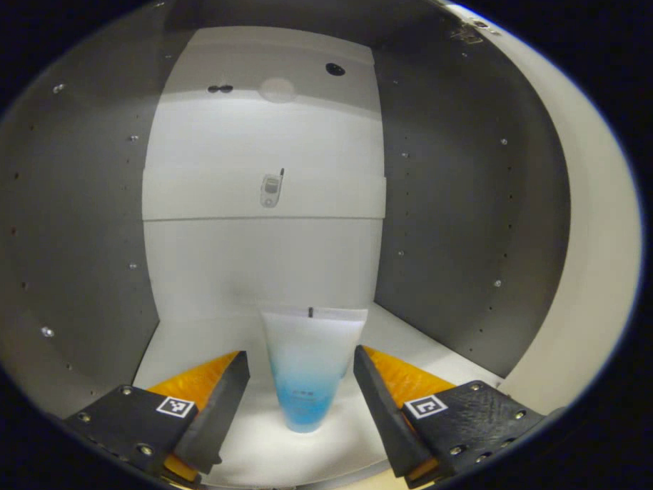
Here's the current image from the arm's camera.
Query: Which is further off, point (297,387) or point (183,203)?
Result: Of point (297,387) and point (183,203), the one farther from the camera is point (183,203).
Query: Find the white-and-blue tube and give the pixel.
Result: (305,371)
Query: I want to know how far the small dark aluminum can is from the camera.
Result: The camera can't see the small dark aluminum can from here.
